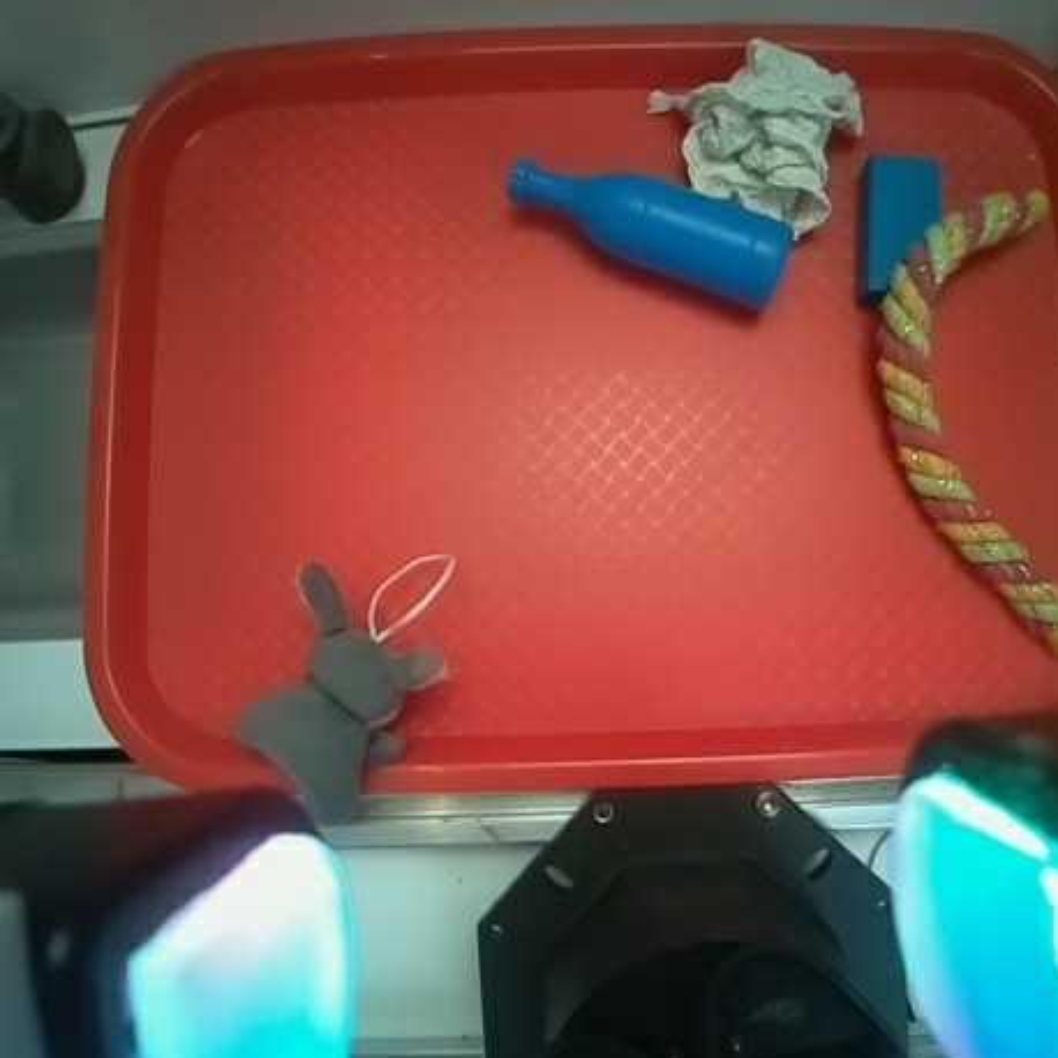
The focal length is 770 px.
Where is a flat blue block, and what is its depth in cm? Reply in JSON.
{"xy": [897, 225], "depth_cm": 28.7}
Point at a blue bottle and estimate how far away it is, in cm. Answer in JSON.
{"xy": [661, 232], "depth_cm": 27.1}
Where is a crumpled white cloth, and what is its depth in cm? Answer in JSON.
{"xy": [763, 121], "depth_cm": 27.6}
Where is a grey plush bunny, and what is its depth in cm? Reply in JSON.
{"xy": [338, 696], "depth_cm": 25.7}
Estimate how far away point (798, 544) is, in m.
0.288
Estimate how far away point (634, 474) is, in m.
0.291
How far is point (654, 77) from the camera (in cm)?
30.2
